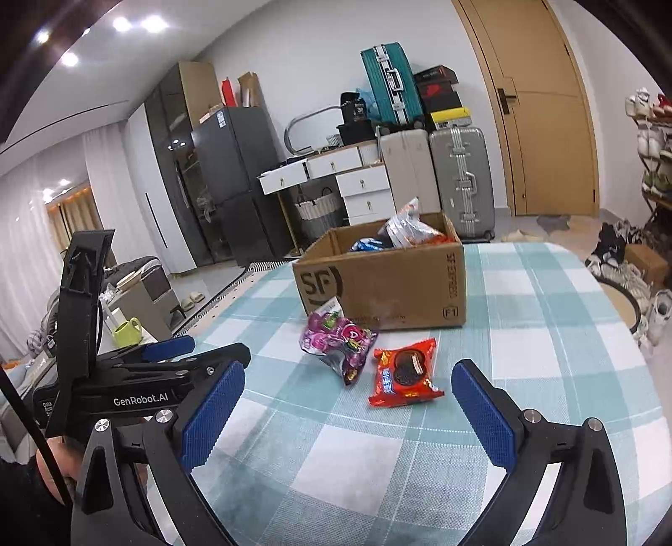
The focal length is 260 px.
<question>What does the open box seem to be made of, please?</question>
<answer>Brown cardboard</answer>
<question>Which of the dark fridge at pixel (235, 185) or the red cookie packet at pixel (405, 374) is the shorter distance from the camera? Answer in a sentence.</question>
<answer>Depth-wise, of the dark fridge at pixel (235, 185) and the red cookie packet at pixel (405, 374), the nearer is the red cookie packet.</answer>
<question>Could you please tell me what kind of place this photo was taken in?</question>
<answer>A room in a home</answer>
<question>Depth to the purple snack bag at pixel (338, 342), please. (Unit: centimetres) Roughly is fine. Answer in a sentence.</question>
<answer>Along the camera's viewing axis, the purple snack bag at pixel (338, 342) is 25 cm out.</answer>
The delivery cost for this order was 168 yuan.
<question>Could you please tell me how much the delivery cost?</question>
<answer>The delivery cost was 168 yuan.</answer>
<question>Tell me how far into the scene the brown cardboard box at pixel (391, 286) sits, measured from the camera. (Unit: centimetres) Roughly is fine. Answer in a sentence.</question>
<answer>The photo places the brown cardboard box at pixel (391, 286) at a depth of 27 cm.</answer>
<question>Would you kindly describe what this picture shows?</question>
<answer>A gripper reaches over a table with a checked cloth, where two snack packets lie in front of an open box, with suitcases, a fridge and a door in the background.</answer>
